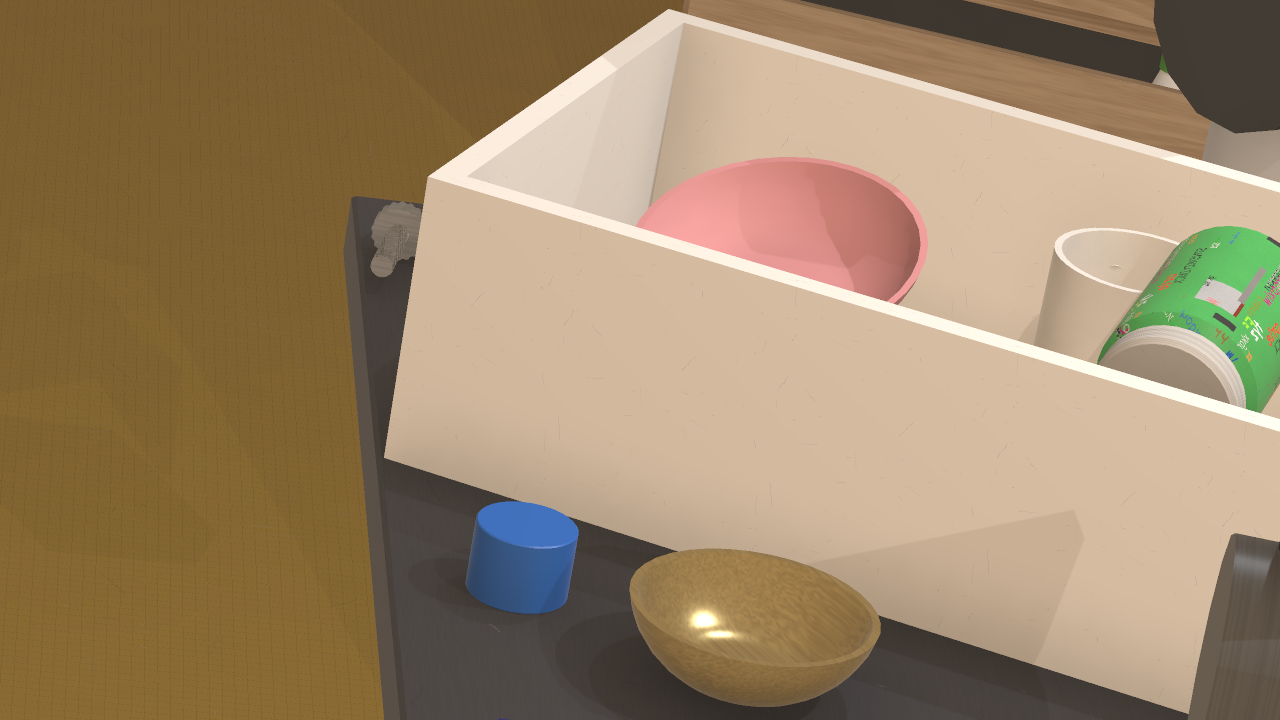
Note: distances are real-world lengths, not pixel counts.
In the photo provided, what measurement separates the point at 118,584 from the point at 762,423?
1.607 m

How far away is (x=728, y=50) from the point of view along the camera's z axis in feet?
6.651

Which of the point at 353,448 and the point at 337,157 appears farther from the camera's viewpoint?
the point at 337,157

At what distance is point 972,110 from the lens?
6.546ft

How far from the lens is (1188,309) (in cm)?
177.9

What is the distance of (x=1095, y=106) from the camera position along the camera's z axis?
373.4 cm

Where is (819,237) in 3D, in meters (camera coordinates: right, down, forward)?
(0.072, -0.049, 1.901)

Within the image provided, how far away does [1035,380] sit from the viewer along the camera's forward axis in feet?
5.741

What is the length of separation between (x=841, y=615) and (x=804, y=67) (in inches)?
13.62

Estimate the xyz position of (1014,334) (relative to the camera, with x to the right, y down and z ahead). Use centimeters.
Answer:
(16.0, -1.1, 202.1)

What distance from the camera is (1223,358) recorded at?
176.5 cm

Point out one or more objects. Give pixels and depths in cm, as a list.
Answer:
- jar [1208,320]: 177.4 cm
- bowl [751,625]: 176.0 cm

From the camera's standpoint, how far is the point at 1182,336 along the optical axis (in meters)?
1.764

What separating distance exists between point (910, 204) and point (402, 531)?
247 millimetres

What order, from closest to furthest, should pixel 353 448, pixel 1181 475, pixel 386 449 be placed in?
1. pixel 1181 475
2. pixel 386 449
3. pixel 353 448

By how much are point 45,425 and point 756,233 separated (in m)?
1.735

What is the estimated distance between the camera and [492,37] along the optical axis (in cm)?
452.8

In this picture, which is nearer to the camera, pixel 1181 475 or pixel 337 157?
pixel 1181 475
